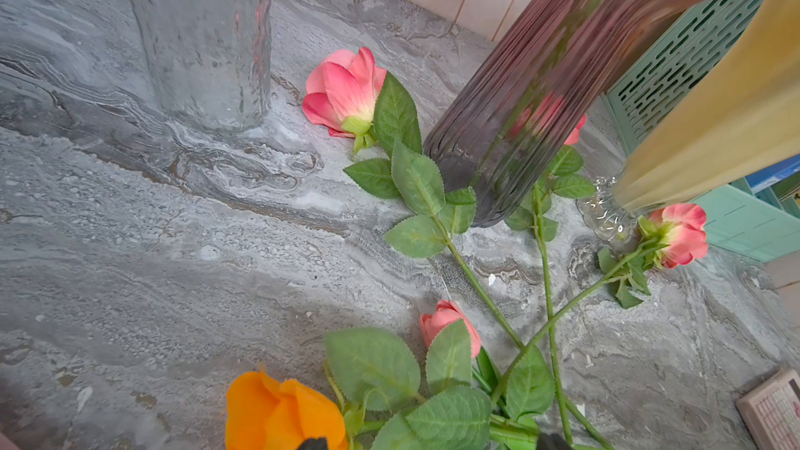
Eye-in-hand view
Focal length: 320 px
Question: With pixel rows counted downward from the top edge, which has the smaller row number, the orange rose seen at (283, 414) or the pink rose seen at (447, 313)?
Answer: the pink rose

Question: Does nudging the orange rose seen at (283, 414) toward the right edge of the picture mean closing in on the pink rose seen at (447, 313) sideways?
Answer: yes

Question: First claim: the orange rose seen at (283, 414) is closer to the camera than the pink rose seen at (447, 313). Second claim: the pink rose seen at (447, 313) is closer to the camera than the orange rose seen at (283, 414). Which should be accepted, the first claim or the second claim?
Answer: the first claim

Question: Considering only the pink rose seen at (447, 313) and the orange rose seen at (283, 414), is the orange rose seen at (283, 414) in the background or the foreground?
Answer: the foreground

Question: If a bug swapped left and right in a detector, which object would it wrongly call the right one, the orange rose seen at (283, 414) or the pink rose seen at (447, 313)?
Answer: the orange rose

